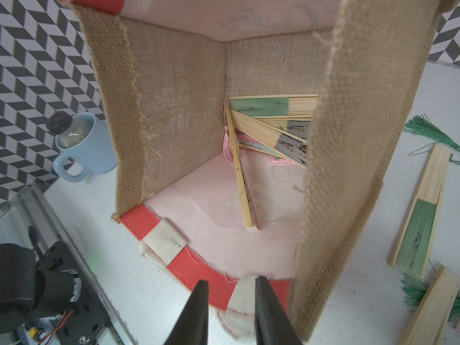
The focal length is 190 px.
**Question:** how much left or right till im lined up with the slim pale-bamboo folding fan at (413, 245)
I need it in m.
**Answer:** 0.273 metres to the right

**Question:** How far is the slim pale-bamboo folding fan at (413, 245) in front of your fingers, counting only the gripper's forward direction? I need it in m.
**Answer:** ~0.133 metres

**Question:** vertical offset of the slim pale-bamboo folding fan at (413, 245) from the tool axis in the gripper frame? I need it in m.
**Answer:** 0.106 metres down

